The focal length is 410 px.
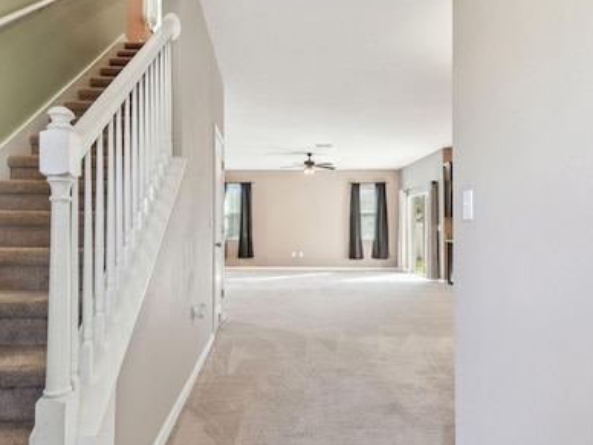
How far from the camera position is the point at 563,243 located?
1142 millimetres

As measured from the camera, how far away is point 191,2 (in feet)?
8.48

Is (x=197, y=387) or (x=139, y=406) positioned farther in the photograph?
(x=197, y=387)

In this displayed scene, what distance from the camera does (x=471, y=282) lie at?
1611mm

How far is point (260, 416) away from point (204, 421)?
297 mm

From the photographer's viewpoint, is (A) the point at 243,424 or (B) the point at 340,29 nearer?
(A) the point at 243,424

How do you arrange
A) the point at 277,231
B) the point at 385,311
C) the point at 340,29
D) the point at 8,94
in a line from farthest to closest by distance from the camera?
1. the point at 277,231
2. the point at 385,311
3. the point at 340,29
4. the point at 8,94

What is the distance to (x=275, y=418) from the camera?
2.10 m

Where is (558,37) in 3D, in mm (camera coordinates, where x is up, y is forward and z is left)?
(499, 1179, -704)

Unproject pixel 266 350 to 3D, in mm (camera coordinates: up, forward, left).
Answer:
(-1054, 3267, 256)

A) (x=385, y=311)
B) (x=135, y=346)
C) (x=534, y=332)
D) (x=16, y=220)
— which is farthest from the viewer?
(x=385, y=311)

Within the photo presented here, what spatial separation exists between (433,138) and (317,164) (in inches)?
100

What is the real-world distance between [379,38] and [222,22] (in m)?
1.30

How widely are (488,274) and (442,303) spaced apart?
14.7ft

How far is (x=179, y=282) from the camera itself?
7.31 feet

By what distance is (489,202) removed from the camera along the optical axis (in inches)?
59.0

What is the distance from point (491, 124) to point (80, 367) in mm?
1581

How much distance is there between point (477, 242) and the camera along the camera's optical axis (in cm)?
157

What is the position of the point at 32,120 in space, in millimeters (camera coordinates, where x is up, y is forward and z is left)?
(669, 2569, 1739)

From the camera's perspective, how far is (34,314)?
4.77 feet

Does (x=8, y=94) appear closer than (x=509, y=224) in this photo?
No

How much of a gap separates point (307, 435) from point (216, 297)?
2.00 m

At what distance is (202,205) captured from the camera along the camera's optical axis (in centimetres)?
298
